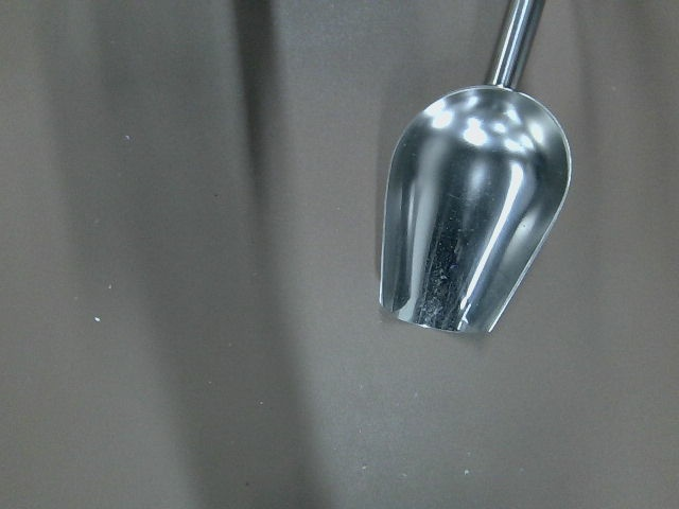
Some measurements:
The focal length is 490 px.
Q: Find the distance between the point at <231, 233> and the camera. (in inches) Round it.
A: 12 inches.
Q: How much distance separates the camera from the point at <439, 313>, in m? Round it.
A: 0.30 metres.
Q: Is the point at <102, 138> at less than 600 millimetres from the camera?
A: Yes.
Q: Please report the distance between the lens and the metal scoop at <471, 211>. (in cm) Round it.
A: 28 centimetres.
